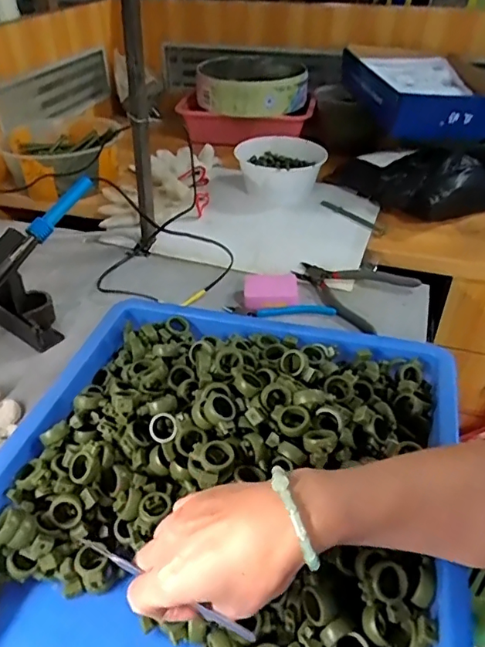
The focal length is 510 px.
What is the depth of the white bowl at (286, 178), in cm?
98.8
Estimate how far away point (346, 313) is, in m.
0.731
